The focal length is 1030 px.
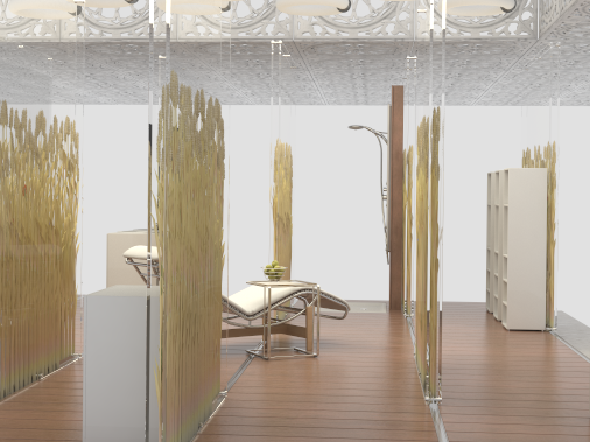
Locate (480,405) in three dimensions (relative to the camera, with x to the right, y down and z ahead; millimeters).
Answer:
(1071, 1060, 5981)

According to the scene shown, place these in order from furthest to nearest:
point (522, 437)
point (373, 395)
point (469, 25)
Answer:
point (469, 25) → point (373, 395) → point (522, 437)

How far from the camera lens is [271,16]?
1061 cm

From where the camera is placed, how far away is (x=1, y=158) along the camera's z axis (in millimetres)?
5836

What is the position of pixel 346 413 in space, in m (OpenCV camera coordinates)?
(0.29, 1.06, 5.71)

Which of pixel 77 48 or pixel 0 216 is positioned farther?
pixel 77 48

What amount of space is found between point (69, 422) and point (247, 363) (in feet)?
7.28

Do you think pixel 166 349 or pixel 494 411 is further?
pixel 494 411

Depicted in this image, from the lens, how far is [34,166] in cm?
640

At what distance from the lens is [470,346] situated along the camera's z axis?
8.34 metres

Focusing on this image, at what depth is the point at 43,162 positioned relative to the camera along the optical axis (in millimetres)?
6578

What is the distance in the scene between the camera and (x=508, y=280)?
9.37 m

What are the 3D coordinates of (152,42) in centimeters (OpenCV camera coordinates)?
(-60, -74, 430)

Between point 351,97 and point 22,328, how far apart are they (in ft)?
35.4

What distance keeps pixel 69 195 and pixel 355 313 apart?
14.2 feet

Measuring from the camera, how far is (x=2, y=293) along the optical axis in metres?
5.89

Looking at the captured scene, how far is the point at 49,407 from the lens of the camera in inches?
227

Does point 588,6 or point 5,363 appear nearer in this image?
point 5,363

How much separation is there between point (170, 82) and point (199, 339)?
4.70 feet

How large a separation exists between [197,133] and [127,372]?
119cm

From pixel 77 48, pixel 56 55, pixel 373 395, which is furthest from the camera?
pixel 77 48

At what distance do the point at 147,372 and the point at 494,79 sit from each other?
1035cm

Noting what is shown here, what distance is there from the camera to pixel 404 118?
441 inches
